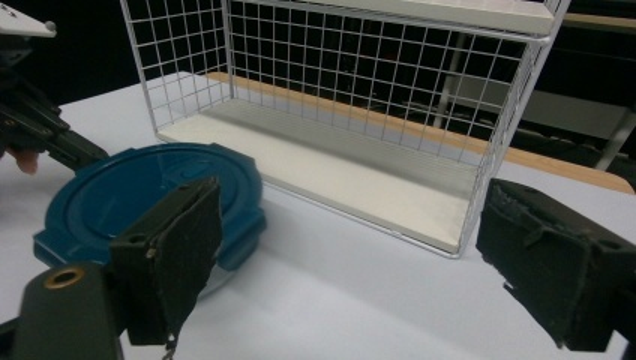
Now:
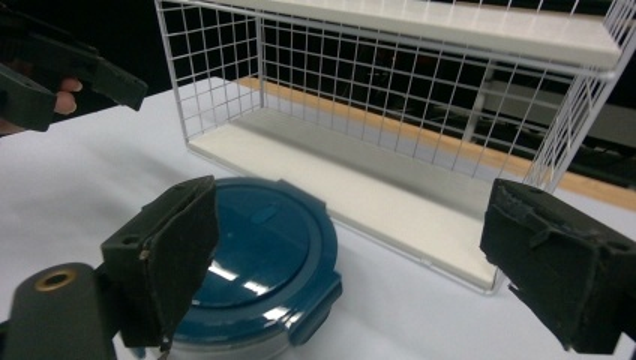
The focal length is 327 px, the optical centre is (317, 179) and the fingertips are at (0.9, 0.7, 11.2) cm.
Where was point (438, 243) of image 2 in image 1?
[407, 215]
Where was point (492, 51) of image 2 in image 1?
[450, 24]
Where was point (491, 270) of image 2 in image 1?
[456, 235]
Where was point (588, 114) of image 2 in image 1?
[530, 79]
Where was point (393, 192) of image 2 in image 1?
[363, 171]
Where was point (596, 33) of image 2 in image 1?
[538, 8]
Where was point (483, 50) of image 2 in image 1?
[444, 23]
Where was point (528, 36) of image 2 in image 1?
[483, 9]
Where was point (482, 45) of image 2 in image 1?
[441, 18]
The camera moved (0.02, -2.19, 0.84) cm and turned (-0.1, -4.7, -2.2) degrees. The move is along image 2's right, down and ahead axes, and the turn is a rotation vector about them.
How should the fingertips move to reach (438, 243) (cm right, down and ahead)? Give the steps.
Match in image 1: (407, 215)
Lens distortion: small
Corrected for the turn = (407, 215) rotated by (0.1, 4.7, 2.2) degrees = (435, 219)
Parallax in y = 219 - 243 = -24 px
Pixels from centre = 219 - 179 = 40 px
Depth = (focal length * move down - pixels from centre * move ahead) / parallax = (327 * (-2.19) - 40 * 0.84) / (-24) = (-716.13 - 33.6) / (-24) = -749.73 / (-24) = 31.2 cm
Right of the camera = (x - centre x) * depth / focal length = (438 - 317) * 31.2 / 327 = 11.5 cm
Down from the camera = (y - centre y) * depth / focal length = (243 - 179) * 31.2 / 327 = 6.1 cm
Offset = (right, down, depth) - fingertips = (11.5, 6.1, 31.2) - (0.9, 0.7, 11.2) = (10.6, 5.4, 20.0) cm
Between the fingers? no
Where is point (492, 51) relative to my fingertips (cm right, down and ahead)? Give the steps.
Match in image 1: (450, 24)
Lens distortion: small
Corrected for the turn = (450, 24) rotated by (0.1, 4.7, 2.2) degrees = (489, 23)
Parallax in y = 23 - 51 = -28 px
Pixels from centre = 23 - 179 = -156 px
Depth = (focal length * move down - pixels from centre * move ahead) / parallax = (327 * (-2.19) - (-156) * 0.84) / (-28) = (-716.13 - (-131.04)) / (-28) = -585.09 / (-28) = 20.9 cm
Right of the camera: about 11.3 cm
Down from the camera: about -8.3 cm
Offset = (right, down, depth) - fingertips = (11.3, -8.3, 20.9) - (0.9, 0.7, 11.2) = (10.4, -9.0, 9.7) cm
Between the fingers? no
